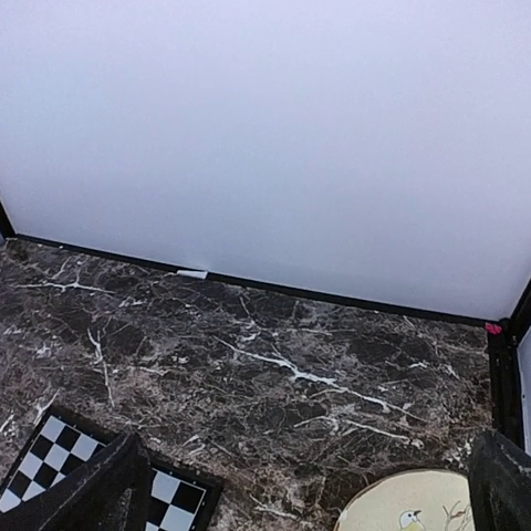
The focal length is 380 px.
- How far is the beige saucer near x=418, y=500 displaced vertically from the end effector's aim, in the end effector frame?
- 30.8 cm down
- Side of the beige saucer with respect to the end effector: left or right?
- Right
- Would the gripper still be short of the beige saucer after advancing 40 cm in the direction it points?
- No
